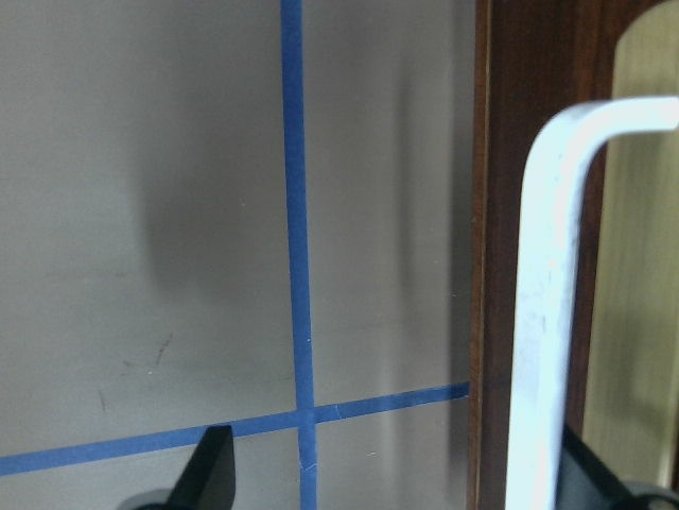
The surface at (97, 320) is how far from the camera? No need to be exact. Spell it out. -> twenty-three centimetres
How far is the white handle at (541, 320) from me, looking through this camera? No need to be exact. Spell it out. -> thirteen centimetres
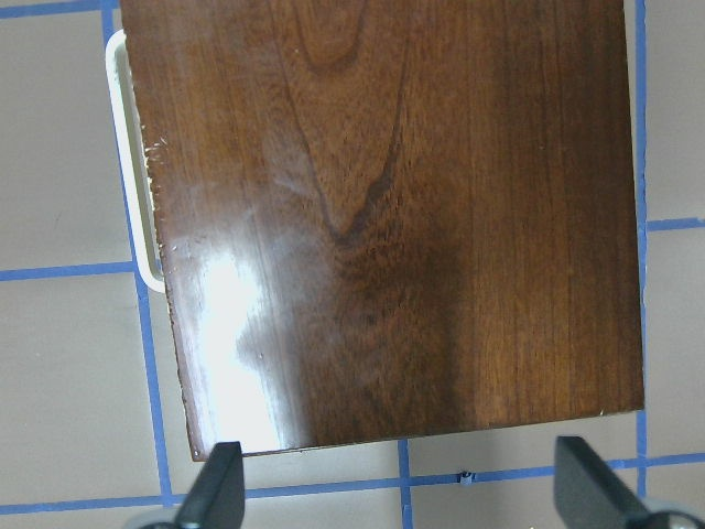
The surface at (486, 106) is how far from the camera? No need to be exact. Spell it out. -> twenty-four centimetres
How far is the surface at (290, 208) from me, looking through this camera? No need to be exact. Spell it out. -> twenty-five centimetres
